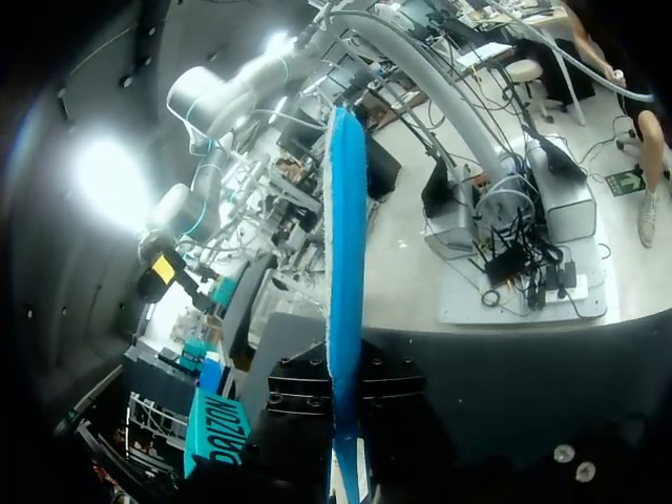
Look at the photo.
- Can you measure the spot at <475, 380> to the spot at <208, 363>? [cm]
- The estimated distance from the spot at <208, 363> to the spot at <475, 380> is 149.0 cm.
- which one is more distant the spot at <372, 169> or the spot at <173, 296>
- Of the spot at <372, 169> and the spot at <173, 296>, the one with the larger depth is the spot at <173, 296>.
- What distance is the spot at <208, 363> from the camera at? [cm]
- The estimated depth of the spot at <208, 363> from the camera is 110.7 cm.
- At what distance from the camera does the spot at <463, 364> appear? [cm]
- The spot at <463, 364> has a depth from the camera of 17.8 cm.
